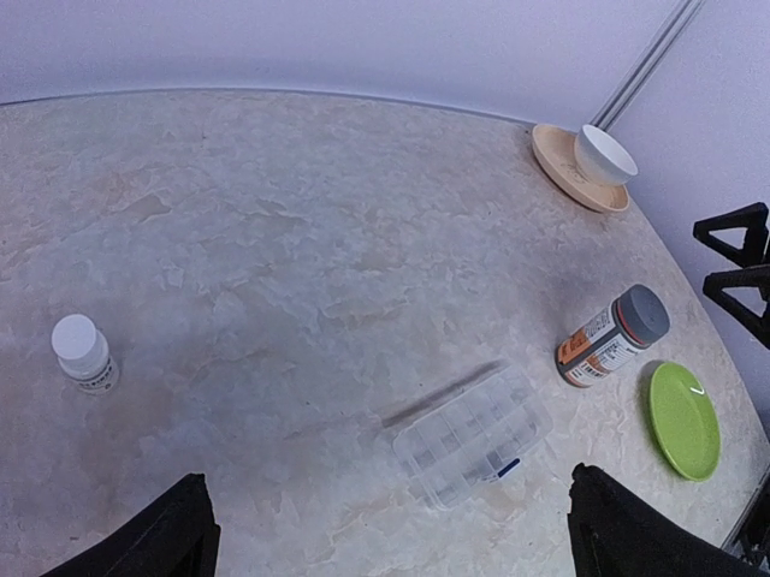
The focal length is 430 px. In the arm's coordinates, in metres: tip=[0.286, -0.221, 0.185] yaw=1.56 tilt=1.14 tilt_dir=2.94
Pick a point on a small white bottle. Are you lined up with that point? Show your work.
Small white bottle: at (78, 343)
Spot straight below the gripper: (284, 535)
Gap right in the picture: about -0.135 m
Gap up in the picture: about 0.078 m
Picture right, in the arm's axes = (cos(yaw), sin(yaw)) = (cos(1.56), sin(1.56)) = (0.011, 1.000)
Picture up, in the arm's axes = (-sin(yaw), cos(yaw)) = (-1.000, 0.011)
Move = gap right * picture right + gap up * picture up = -0.135 * (0.011, 1.000) + 0.078 * (-1.000, 0.011) = (-0.079, -0.134) m
Target = tip + move = (0.286, -0.221) + (-0.079, -0.134) = (0.207, -0.355) m
Distance to move = sqrt((-0.079)^2 + (-0.134)^2) = 0.156 m
Lined up (within 0.02 m)? 0.156 >= 0.02, so no
